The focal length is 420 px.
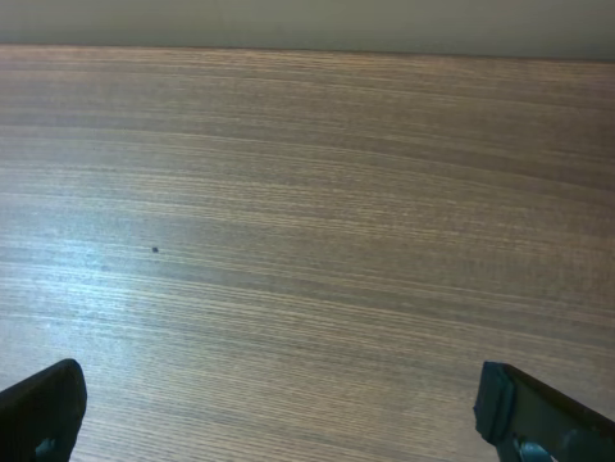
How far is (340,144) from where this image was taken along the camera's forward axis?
365mm

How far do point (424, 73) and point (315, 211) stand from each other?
164mm

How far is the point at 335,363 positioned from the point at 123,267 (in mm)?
191

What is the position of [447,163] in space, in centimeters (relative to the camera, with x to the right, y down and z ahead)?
(11.7, -5.6, 35.3)

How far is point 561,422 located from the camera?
0.236 ft

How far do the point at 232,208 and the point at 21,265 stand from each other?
194 millimetres

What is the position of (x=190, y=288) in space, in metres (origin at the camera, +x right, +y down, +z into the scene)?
(-0.096, 0.046, 0.335)

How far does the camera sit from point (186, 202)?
35.9cm

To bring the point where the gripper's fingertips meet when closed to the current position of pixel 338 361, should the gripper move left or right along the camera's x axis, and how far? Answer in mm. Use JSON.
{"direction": "right", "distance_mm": 28}

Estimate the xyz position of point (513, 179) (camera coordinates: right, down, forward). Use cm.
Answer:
(16.7, -4.2, 34.5)

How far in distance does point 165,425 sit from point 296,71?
1.059 ft

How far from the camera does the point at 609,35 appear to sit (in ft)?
1.19

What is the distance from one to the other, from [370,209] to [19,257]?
30.9 cm

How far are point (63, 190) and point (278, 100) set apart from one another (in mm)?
215

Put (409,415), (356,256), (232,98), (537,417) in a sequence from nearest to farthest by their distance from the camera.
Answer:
(537,417) < (409,415) < (356,256) < (232,98)

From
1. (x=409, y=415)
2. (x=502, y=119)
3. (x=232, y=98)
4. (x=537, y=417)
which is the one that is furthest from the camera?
(x=232, y=98)

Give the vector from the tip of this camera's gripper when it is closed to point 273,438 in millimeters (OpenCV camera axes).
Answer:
(-20, 114, 202)

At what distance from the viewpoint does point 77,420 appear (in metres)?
0.09

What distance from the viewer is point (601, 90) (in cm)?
36.4

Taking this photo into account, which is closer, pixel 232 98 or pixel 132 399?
pixel 132 399

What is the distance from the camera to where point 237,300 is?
0.33 metres

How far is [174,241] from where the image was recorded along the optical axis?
348 millimetres

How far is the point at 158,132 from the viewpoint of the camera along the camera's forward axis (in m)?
0.38

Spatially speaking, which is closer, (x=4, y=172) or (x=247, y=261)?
(x=247, y=261)

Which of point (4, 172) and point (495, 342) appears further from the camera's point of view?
point (4, 172)

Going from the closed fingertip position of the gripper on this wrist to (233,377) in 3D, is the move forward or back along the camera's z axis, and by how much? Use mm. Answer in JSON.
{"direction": "forward", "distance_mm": 216}

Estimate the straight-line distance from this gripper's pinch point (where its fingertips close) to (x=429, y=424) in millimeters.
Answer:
240
